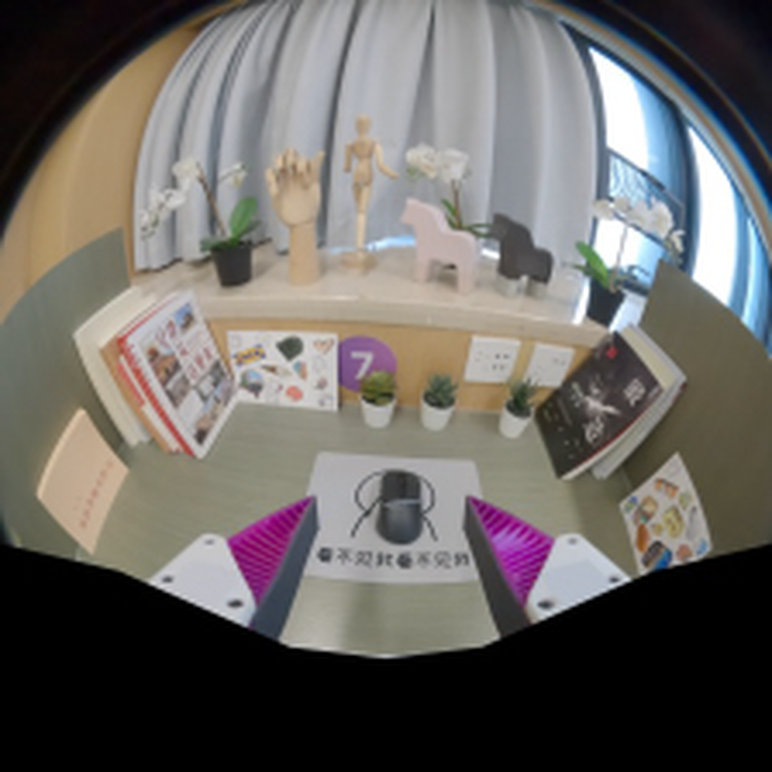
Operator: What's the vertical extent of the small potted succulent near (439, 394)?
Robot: about 9.4 cm
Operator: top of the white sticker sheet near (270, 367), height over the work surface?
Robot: about 13.1 cm
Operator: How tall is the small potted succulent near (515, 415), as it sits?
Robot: about 10.2 cm
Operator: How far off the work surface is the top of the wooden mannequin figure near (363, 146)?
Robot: about 49.9 cm
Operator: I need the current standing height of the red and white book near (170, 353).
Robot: about 23.1 cm
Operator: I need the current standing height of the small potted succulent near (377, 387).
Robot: about 9.4 cm
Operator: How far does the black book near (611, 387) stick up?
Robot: about 20.3 cm
